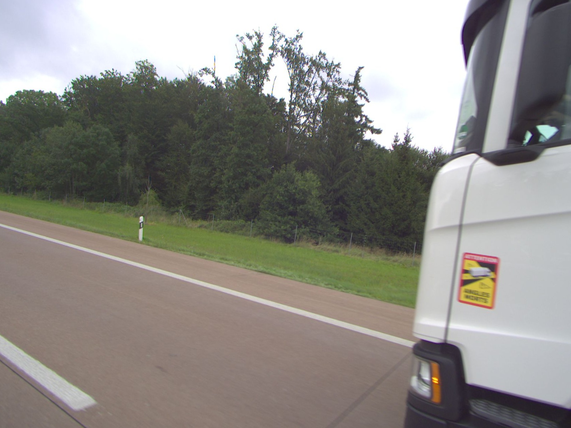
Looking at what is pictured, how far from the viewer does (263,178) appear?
47.8 metres

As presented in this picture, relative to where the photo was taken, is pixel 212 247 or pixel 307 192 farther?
pixel 307 192

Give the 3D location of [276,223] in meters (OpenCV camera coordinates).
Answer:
(-0.83, 0.98, 36.90)

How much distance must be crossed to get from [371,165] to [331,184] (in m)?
5.72

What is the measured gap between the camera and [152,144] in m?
67.8

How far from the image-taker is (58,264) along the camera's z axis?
306 inches

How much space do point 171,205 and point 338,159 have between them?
3127cm

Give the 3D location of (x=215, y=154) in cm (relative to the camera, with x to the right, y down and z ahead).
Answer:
(-1009, -832, 5210)

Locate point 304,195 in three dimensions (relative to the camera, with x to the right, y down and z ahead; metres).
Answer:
(2.09, -1.92, 37.59)

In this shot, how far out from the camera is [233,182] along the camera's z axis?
154 ft

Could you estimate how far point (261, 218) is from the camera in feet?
145

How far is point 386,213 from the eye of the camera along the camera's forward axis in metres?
35.7

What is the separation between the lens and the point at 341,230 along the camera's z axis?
4059 cm

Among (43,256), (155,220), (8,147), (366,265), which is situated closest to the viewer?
(43,256)

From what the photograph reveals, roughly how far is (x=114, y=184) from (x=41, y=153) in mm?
13051

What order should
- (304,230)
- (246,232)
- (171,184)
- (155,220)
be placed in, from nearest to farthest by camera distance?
(304,230) → (246,232) → (155,220) → (171,184)

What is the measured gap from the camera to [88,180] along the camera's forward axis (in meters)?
60.4

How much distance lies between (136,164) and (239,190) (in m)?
27.9

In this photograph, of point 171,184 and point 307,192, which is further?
point 171,184

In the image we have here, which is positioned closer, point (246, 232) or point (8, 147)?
point (246, 232)

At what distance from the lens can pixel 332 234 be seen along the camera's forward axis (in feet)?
125

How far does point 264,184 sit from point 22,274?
42.4 m

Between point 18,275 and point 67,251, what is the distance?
11.5 ft
